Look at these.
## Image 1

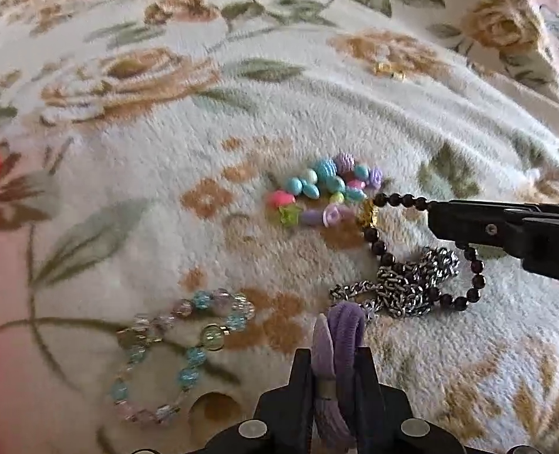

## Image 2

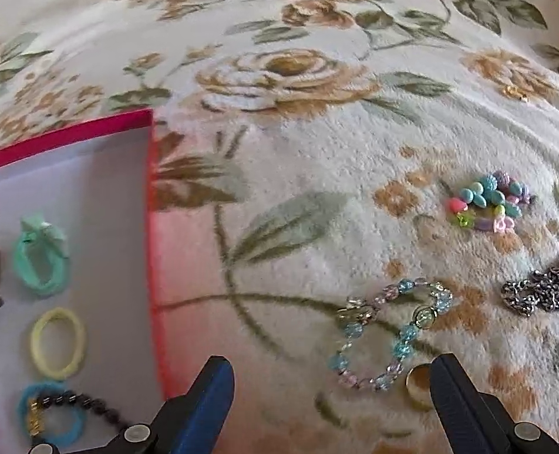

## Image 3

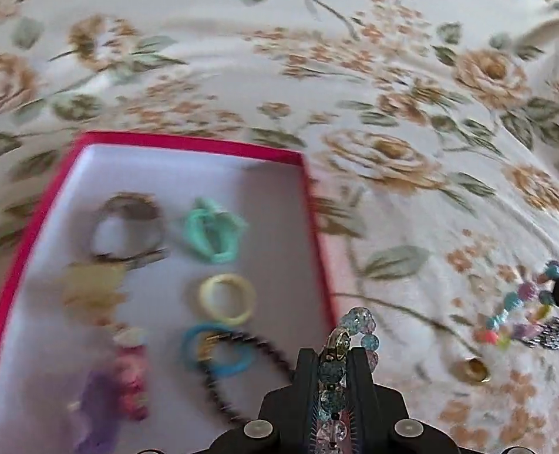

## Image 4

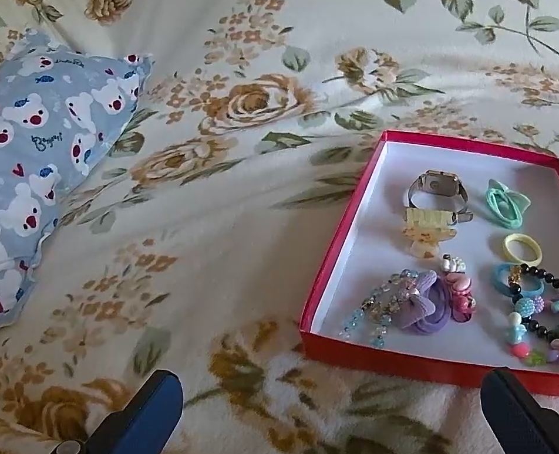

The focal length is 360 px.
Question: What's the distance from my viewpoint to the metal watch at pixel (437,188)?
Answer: 33 centimetres.

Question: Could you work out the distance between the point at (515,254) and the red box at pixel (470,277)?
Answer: 5 centimetres.

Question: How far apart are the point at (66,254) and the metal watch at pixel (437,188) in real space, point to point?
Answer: 45 centimetres.

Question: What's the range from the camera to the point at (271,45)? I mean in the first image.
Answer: 32 centimetres.

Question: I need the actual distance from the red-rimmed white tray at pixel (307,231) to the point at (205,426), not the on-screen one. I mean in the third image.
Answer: 17 centimetres.

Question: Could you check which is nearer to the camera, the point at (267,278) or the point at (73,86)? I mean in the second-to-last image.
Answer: The point at (267,278).

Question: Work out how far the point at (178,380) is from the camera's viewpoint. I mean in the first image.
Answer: 13 centimetres.

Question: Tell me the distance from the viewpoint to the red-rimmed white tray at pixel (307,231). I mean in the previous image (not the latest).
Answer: 29 centimetres.

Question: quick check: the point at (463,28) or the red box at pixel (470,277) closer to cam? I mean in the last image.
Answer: The red box at pixel (470,277).

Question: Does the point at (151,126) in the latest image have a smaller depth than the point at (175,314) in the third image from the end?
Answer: No.

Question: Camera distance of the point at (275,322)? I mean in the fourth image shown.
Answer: 24 centimetres.

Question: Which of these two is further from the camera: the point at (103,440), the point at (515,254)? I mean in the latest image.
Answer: The point at (515,254).

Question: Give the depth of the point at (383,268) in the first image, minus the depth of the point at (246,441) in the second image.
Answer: 5 centimetres.

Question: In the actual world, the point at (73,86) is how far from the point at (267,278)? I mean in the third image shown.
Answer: 36 centimetres.

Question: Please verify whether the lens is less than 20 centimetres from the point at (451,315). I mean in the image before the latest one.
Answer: No.

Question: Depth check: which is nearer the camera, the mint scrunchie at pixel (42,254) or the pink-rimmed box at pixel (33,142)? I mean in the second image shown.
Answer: The mint scrunchie.

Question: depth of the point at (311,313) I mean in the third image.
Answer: 24 centimetres.

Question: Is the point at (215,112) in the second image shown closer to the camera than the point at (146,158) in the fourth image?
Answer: Yes.

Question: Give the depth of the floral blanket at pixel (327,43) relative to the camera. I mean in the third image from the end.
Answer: 33 centimetres.

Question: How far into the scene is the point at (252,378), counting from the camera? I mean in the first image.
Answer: 14 centimetres.

